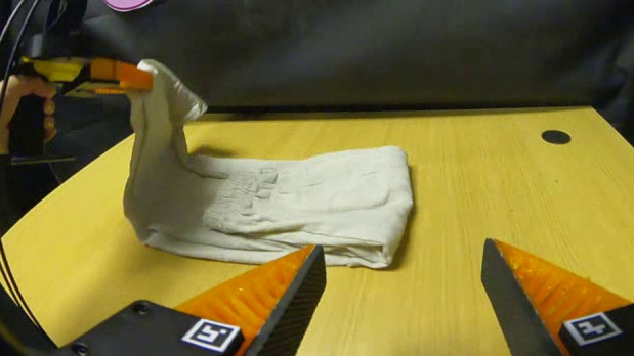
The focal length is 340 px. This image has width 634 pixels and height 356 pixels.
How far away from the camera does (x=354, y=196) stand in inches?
16.39

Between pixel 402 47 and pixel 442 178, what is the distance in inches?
11.72

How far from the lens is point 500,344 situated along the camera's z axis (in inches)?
8.96

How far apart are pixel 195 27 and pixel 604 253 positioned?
0.842m

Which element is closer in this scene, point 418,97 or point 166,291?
point 166,291

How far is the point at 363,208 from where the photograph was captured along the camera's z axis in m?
0.392

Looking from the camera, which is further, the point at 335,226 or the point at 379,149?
the point at 379,149

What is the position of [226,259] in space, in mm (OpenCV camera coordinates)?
(-114, 115, 385)

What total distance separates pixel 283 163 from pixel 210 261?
0.724 ft

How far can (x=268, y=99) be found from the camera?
72.2 cm

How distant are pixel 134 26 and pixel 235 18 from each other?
0.946 feet

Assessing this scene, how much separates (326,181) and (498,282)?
350 mm

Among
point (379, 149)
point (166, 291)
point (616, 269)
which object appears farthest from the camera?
point (379, 149)

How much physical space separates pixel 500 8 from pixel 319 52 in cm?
36.7

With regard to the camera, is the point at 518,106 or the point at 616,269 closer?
the point at 616,269

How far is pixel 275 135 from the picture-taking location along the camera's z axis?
67.2 cm

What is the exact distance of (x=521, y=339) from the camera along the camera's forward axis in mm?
85

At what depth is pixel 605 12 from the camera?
364 mm

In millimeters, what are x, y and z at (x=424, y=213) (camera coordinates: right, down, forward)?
(134, 55, 404)

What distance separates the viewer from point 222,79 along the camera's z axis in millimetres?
708

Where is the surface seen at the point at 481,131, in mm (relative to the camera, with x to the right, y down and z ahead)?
(297, -89, 534)

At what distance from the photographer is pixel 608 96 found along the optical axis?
0.481 metres

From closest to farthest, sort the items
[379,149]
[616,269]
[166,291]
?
[616,269]
[166,291]
[379,149]
